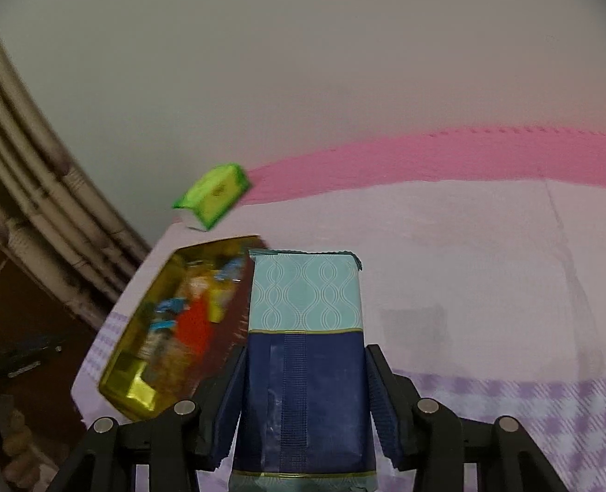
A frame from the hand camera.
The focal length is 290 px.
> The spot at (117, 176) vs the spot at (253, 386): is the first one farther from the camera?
Yes
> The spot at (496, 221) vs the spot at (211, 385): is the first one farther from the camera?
Yes
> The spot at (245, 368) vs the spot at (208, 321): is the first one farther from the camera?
No
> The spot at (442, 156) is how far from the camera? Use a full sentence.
The distance between the camera and the spot at (442, 156) comes out to 0.367 m.
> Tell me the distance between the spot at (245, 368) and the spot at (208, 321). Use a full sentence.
The Euclidean distance from the spot at (245, 368) to the spot at (208, 321) measures 0.201 m.
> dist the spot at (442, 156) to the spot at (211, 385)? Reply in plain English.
Straight-line distance, the spot at (442, 156) to the spot at (211, 385): 0.407 m.
